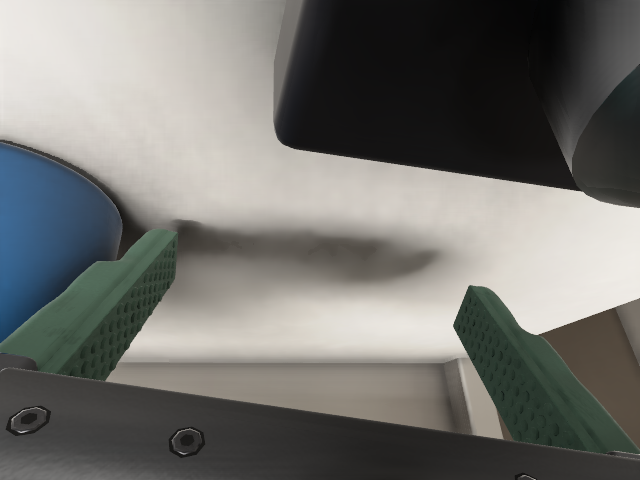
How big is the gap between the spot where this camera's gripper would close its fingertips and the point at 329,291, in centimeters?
8.4

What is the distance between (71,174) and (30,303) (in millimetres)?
41

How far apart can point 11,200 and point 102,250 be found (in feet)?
0.095

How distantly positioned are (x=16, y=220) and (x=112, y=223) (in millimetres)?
32

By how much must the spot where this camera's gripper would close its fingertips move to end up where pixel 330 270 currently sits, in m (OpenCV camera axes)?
(0.004, 0.000, 0.055)

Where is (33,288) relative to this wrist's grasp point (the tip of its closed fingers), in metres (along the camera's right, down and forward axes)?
(-0.076, -0.003, -0.049)

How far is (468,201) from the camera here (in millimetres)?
155

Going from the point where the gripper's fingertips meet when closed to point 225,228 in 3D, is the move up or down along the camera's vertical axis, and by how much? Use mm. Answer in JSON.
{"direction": "up", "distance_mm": 21}

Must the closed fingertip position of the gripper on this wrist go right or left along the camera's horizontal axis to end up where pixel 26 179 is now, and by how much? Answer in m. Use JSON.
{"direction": "left", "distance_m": 0.083}

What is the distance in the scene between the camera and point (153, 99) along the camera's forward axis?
10.3cm

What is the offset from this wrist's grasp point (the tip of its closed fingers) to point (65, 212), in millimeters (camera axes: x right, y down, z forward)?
(-76, -24, -36)

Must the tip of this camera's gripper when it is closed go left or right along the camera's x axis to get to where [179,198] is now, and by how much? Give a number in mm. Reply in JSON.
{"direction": "left", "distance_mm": 52}

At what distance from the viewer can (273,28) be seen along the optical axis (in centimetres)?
8.8

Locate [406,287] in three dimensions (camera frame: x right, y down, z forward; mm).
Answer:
(52, 28, 235)

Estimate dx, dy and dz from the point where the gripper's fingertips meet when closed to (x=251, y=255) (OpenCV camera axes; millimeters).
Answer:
(-34, -9, 35)

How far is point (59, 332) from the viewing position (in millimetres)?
84

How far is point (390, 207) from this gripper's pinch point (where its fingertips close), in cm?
3.9

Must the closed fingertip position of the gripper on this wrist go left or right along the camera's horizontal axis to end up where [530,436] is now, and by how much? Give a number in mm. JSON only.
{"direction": "right", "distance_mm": 54}

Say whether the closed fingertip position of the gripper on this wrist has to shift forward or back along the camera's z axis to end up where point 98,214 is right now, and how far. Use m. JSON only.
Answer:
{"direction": "back", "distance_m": 0.025}

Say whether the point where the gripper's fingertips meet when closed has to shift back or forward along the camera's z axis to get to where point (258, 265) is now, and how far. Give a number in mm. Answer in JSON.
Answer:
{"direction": "forward", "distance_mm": 45}
